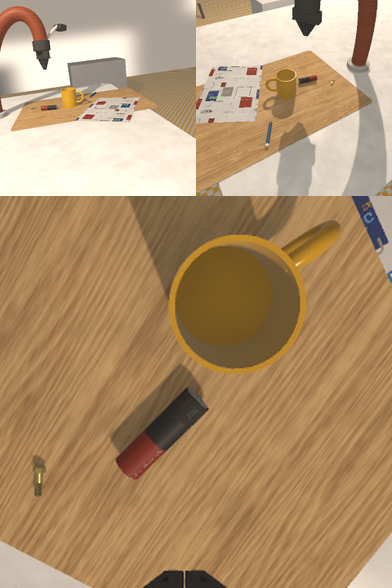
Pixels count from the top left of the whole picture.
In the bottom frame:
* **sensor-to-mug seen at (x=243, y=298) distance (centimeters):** 33.4
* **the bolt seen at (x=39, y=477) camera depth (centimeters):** 35.6
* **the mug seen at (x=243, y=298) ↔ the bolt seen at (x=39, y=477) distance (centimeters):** 18.6
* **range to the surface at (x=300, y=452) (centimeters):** 36.6
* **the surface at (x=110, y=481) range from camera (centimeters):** 36.5
